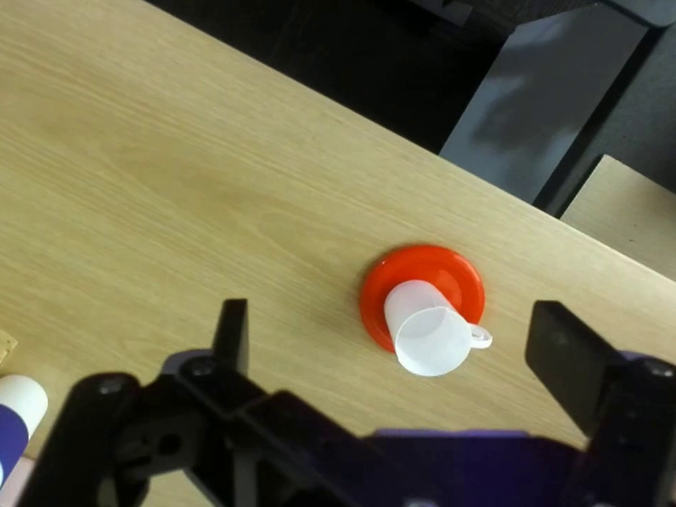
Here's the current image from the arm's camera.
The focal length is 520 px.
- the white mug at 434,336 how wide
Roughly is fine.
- Roughly 4 in.
